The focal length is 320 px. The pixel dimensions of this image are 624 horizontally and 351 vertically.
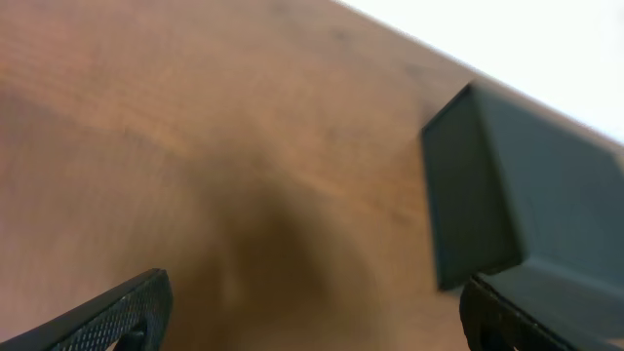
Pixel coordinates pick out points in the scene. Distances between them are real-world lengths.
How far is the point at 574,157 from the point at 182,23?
0.407 metres

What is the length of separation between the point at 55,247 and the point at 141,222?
4.2 cm

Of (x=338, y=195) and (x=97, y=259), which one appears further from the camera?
(x=338, y=195)

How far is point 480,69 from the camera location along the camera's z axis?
1.836 feet

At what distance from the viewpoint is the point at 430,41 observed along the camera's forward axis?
0.533 meters

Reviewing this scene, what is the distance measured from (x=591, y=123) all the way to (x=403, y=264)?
0.622 m

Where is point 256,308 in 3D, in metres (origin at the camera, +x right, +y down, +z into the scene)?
(-0.035, 0.081, 0.193)

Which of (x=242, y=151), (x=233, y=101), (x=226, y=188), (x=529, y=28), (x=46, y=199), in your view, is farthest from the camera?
(x=529, y=28)

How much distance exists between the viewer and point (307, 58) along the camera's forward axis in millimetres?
353

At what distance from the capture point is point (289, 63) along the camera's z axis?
0.334m

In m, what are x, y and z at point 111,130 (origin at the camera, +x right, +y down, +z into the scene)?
(-0.138, -0.031, 0.214)

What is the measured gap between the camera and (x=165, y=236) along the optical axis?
193 millimetres

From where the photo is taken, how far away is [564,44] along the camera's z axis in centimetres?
51.2

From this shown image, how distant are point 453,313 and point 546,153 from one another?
17.2 centimetres

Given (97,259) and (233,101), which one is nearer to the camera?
(97,259)

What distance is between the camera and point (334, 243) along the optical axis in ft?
0.788

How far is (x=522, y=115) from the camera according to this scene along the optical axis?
31.4cm

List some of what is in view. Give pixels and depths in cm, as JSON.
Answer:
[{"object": "container", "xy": [546, 185], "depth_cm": 25.9}]
